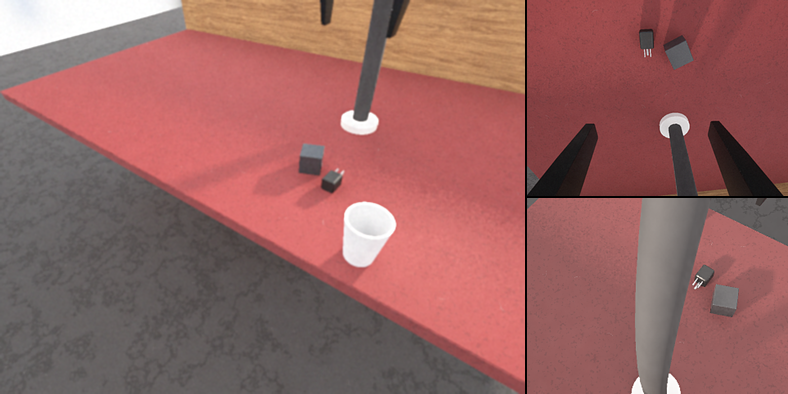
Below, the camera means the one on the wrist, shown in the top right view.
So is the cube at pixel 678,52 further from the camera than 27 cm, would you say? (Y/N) Y.
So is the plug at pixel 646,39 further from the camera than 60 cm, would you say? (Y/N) N.
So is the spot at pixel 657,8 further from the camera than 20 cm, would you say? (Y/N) Y.
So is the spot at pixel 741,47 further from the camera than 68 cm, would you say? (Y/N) N.
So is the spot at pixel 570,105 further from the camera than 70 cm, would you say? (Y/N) N.
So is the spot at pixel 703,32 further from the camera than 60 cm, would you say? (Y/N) N.
